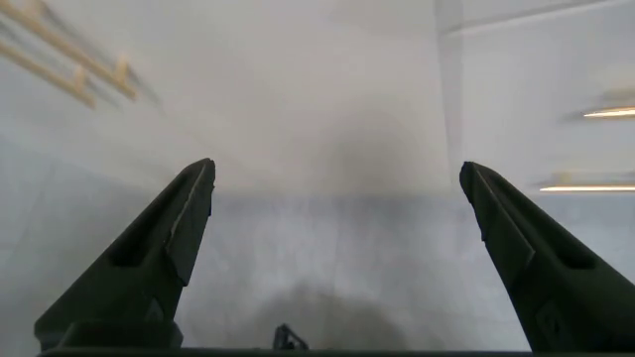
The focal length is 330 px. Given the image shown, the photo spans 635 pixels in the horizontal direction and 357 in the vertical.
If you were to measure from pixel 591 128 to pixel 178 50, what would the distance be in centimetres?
52.6

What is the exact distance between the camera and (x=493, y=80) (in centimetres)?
35.9

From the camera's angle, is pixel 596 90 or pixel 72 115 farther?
pixel 72 115

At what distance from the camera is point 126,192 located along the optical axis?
91.0cm

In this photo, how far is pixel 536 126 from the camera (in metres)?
0.428

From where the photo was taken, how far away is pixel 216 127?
54.5 centimetres

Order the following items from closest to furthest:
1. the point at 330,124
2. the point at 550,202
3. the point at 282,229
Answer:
the point at 330,124 < the point at 550,202 < the point at 282,229

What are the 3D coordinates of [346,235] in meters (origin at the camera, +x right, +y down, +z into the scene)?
(0.079, 0.149, 0.844)

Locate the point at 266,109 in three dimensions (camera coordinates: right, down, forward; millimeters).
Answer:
(-72, -99, 473)

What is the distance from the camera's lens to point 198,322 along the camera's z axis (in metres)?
0.911

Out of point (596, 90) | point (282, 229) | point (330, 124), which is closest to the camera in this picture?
point (596, 90)

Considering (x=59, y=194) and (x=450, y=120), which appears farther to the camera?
(x=59, y=194)

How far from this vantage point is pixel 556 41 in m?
0.302

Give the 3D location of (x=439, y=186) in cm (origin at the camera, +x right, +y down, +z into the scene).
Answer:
(24.9, 1.8, 65.9)

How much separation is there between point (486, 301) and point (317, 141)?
0.494 metres

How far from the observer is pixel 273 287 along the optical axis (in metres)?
0.867

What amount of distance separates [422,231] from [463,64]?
0.506m

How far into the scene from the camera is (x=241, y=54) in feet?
1.213

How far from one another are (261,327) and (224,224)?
32.8 centimetres

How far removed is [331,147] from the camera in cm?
55.9

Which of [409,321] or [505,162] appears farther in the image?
[409,321]

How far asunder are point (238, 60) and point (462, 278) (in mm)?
634

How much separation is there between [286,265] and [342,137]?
0.483 metres
